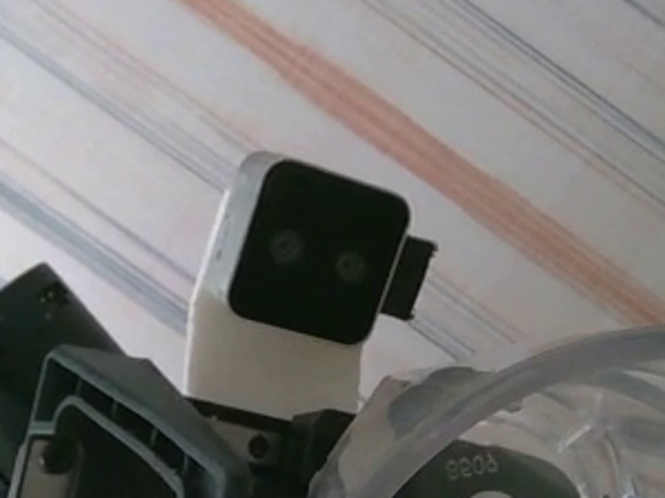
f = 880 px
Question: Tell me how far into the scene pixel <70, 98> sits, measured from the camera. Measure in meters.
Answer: Its depth is about 0.733 meters.

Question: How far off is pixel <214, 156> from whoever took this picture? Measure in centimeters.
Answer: Close to 73.6 centimeters.

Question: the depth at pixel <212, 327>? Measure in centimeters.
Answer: Pixel <212, 327> sits about 22.9 centimeters away.

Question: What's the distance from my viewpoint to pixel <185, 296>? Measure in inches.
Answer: Pixel <185, 296> sits about 28.7 inches away.

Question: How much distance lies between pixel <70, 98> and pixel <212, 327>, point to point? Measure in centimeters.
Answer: The distance is about 55.7 centimeters.

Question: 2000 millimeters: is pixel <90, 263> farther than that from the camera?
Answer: No.

